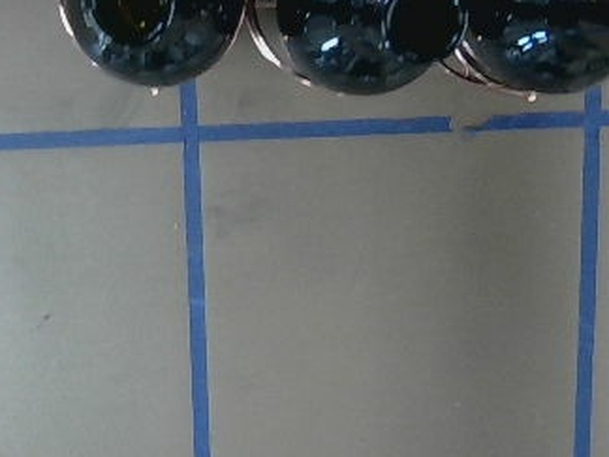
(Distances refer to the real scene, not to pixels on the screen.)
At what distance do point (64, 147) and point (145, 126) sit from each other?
5.0 cm

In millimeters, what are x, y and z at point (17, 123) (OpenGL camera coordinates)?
(-168, 62, -497)

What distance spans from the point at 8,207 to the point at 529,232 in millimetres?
313

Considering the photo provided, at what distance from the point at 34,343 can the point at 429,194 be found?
10.09 inches

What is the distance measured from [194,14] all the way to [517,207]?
283mm

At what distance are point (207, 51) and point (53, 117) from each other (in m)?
0.196

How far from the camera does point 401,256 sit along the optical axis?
1.756 feet

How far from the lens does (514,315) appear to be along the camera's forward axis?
0.549 metres

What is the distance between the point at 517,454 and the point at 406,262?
144 mm

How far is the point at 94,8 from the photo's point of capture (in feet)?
0.801

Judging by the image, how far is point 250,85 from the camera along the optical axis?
0.504 m

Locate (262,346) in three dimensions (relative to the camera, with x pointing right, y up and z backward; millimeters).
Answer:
(-26, -73, -540)

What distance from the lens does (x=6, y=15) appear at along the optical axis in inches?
19.02

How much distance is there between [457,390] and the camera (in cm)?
55.7

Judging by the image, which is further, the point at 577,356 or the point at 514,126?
the point at 577,356

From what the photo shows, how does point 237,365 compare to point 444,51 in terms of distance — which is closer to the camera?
point 444,51

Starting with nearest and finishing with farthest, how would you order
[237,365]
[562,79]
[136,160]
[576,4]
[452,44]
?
[452,44], [576,4], [562,79], [136,160], [237,365]

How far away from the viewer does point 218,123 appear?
0.508 metres

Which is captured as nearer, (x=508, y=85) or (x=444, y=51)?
(x=444, y=51)

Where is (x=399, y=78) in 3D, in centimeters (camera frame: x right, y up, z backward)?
(3.8, 6.0, -34.9)

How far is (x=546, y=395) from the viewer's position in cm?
56.3

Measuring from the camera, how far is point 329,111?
0.512m

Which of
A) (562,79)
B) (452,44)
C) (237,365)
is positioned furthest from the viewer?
(237,365)
